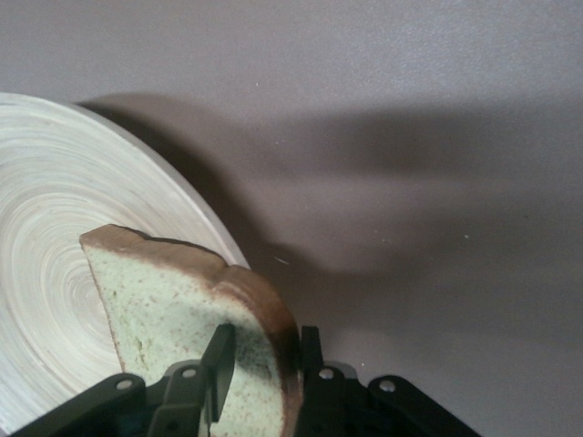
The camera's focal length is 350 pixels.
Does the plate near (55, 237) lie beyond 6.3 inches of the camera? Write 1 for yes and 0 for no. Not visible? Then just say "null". 1.
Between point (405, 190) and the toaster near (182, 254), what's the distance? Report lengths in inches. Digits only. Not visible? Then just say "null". null
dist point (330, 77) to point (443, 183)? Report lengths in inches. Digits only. 2.8
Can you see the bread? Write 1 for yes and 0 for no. 1
